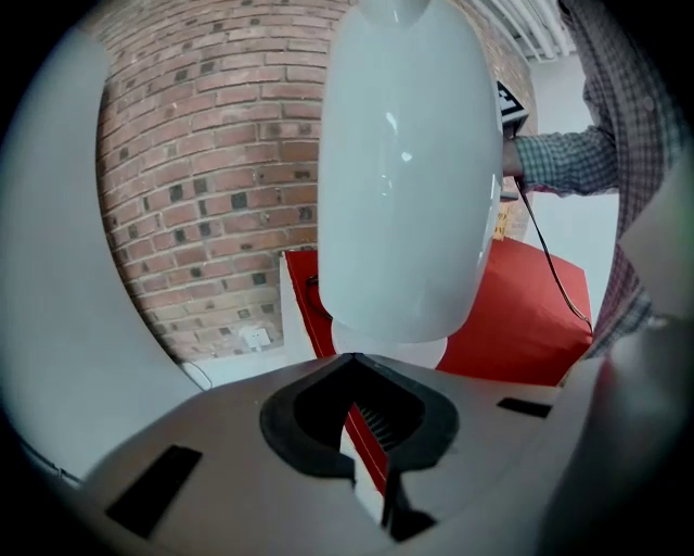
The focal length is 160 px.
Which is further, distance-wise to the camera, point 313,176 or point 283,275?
point 313,176

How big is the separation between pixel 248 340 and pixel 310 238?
0.46 m

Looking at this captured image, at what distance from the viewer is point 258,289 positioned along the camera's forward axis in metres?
0.48

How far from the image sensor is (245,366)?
56.8 cm

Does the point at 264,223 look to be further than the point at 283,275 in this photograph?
Yes

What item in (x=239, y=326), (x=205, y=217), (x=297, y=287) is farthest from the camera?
(x=239, y=326)

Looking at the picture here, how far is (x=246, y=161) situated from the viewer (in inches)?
12.67

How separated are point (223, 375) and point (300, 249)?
0.63 metres

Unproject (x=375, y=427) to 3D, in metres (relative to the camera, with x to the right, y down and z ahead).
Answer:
(0.017, 0.096, 0.081)

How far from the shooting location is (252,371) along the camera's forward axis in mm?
567

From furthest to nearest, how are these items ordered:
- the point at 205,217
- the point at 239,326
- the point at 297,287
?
the point at 239,326 → the point at 205,217 → the point at 297,287

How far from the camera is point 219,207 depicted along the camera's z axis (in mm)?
344

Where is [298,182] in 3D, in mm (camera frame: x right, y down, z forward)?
(-134, -250, 396)

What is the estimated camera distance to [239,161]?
31.4cm

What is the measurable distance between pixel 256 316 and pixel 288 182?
1.453 feet

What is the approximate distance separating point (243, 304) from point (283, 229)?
0.28 metres

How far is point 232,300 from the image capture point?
46.2 cm

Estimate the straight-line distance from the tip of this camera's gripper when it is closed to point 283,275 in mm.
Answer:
298

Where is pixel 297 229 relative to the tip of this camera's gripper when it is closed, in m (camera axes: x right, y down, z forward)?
(-0.155, -0.187, 0.341)

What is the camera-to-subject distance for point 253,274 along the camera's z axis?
455mm

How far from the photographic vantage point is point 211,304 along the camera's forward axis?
439 millimetres

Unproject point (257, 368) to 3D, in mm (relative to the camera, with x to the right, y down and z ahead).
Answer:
(-380, 387, 578)

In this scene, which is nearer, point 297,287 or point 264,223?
point 297,287

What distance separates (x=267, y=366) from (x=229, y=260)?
18.13 inches

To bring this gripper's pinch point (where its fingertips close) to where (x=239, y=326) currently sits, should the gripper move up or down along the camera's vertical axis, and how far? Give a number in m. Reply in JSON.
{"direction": "down", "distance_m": 0.127}

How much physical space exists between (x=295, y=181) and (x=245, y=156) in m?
0.15
